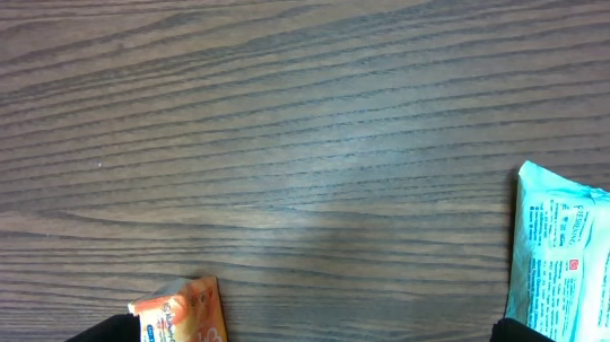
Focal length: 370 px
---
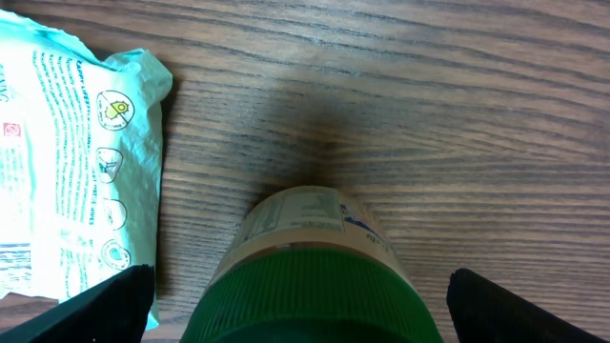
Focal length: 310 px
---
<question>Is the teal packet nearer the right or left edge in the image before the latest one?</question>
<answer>Right</answer>
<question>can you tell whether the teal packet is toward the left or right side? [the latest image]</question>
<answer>Left</answer>
